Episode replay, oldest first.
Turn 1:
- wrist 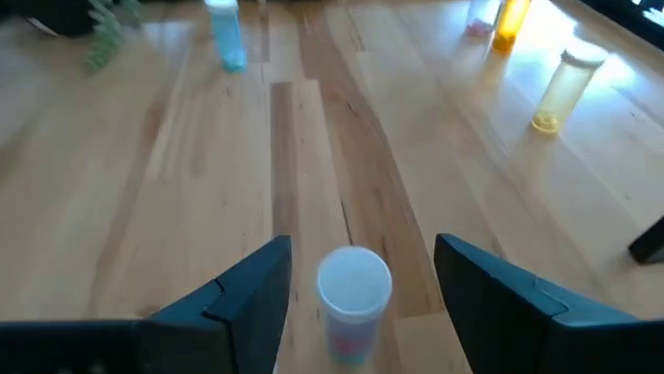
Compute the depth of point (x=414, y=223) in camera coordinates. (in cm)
Roughly 21.0 cm
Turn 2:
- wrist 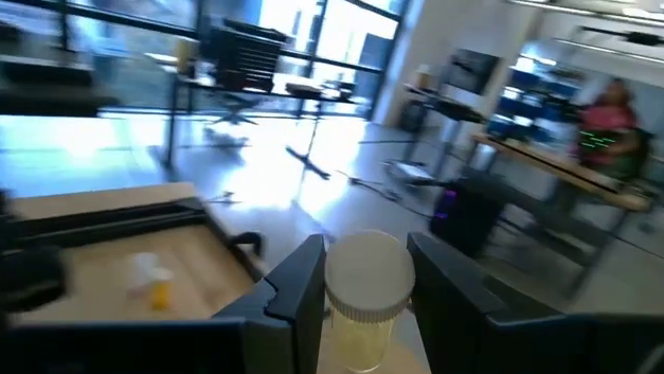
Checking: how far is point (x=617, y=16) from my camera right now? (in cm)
Roughly 372.2 cm
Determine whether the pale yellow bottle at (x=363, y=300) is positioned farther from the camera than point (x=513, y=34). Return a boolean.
False
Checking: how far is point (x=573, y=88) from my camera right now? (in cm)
Roughly 375.0 cm
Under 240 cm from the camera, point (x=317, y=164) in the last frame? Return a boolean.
False
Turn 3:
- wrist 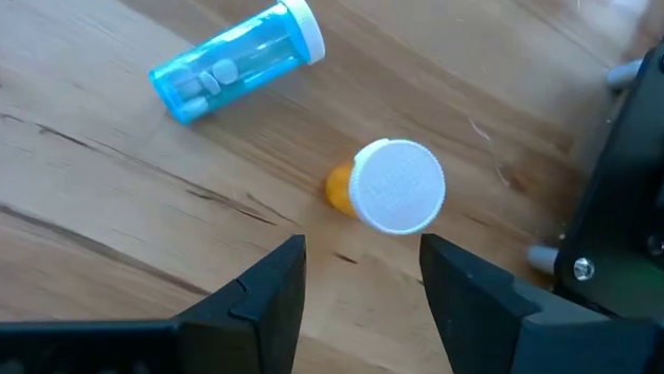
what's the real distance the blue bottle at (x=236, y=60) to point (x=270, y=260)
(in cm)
Roughly 8.2 cm
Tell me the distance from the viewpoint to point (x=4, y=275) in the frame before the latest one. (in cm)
Roughly 25.2 cm
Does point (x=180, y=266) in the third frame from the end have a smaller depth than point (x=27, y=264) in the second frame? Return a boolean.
True
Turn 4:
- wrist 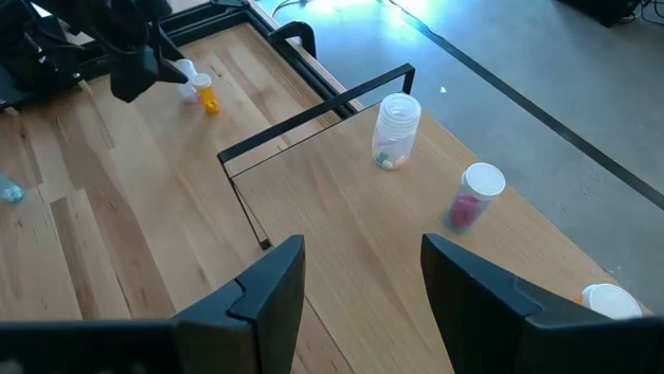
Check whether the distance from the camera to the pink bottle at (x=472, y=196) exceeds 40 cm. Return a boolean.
False
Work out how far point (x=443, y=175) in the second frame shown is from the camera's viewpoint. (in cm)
Roughly 367.8 cm
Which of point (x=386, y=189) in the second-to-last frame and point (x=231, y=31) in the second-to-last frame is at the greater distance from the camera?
Point (x=231, y=31) in the second-to-last frame
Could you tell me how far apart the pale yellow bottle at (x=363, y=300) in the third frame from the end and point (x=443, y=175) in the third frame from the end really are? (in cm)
Roughly 378.4 cm
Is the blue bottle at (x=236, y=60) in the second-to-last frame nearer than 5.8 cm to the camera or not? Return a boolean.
False
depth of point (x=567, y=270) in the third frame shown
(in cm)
Roughly 15.4 cm
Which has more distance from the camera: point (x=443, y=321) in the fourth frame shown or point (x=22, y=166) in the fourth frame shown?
Point (x=22, y=166) in the fourth frame shown
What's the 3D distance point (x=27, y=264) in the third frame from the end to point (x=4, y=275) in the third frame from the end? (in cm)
Roughly 1.3 cm
